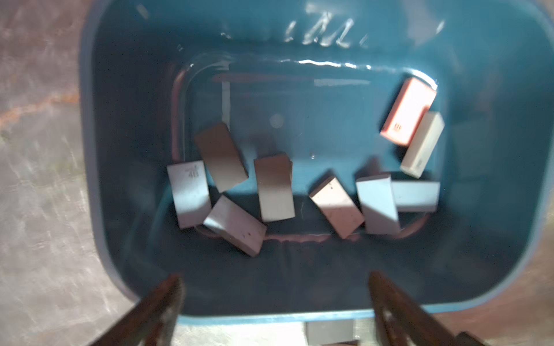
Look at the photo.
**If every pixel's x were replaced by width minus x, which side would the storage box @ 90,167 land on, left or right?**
right

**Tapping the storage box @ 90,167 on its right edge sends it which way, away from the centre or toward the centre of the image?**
away from the centre

